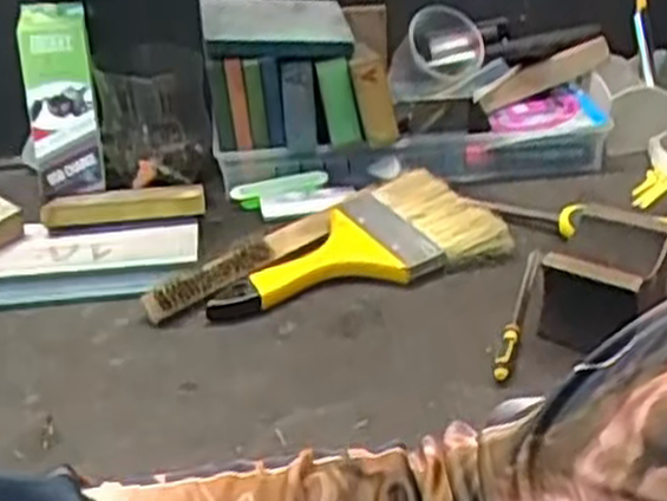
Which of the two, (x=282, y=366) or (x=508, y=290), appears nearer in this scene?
(x=282, y=366)

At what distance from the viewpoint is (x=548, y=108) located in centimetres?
87.4

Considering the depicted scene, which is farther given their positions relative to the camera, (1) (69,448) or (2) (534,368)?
(2) (534,368)

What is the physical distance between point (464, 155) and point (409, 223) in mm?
142

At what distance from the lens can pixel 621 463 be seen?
316mm

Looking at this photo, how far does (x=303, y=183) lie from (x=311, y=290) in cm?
15.5

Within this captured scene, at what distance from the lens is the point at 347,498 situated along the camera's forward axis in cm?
37.6

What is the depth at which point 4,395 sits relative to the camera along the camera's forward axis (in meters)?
0.58

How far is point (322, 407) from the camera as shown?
0.58 metres

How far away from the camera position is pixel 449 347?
2.045 feet

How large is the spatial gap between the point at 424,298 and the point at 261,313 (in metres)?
0.12

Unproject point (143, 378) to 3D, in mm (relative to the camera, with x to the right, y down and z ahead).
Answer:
(-120, 81, 601)

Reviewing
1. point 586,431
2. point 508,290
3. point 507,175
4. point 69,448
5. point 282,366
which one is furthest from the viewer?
point 507,175

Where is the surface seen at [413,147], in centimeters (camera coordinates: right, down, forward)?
(6.9, -8.9, 81.3)

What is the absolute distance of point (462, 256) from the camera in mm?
708

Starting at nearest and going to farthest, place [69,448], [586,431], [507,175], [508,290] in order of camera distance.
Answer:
[586,431], [69,448], [508,290], [507,175]

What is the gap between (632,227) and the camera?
63.5 cm

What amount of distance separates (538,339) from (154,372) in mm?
253

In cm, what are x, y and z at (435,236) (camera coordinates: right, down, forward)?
(7.7, -1.0, 71.4)

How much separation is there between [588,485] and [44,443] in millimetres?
348

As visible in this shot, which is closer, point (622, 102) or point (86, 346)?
point (86, 346)

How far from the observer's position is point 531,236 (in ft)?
2.40

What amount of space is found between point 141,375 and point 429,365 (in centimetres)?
18.4
